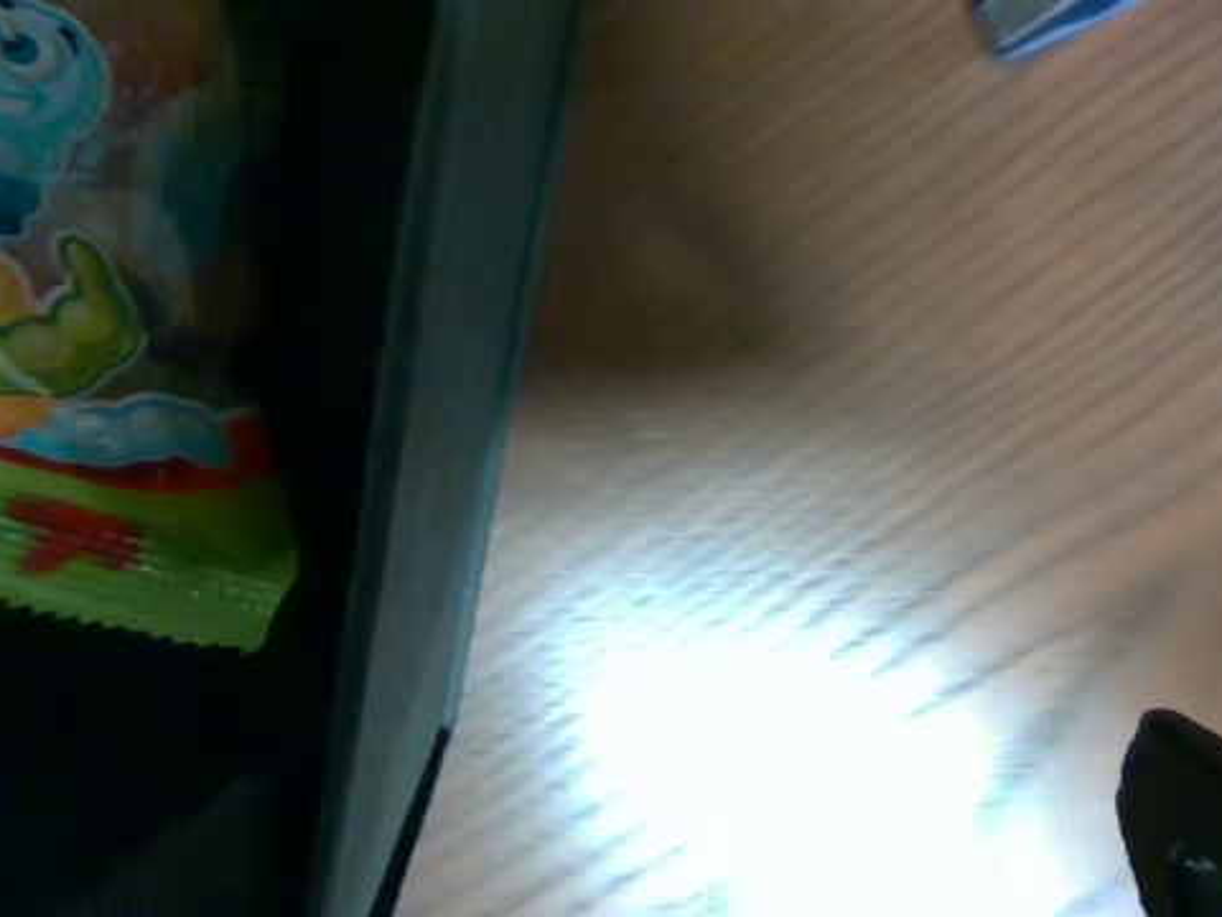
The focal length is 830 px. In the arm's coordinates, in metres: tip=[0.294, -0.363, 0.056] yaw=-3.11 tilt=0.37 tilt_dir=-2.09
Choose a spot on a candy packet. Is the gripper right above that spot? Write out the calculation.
Candy packet: at (98, 487)
Going straight down, the gripper lands at: (662, 587)
Gap right in the picture ≈ -0.079 m
Gap up in the picture ≈ 0.027 m
Picture right, in the arm's axes = (cos(yaw), sin(yaw)) = (cos(-3.11), sin(-3.11)) = (-1.000, -0.032)
Picture up, in the arm's axes = (-sin(yaw), cos(yaw)) = (0.032, -1.000)
Move = gap right * picture right + gap up * picture up = -0.079 * (-1.000, -0.032) + 0.027 * (0.032, -1.000) = (0.080, -0.024) m
Goal = tip + move = (0.294, -0.363) + (0.080, -0.024) = (0.374, -0.387) m
Distance to move = sqrt(0.080^2 + (-0.024)^2) = 0.084 m
Lined up (within 0.02 m)? 0.084 >= 0.02, so no
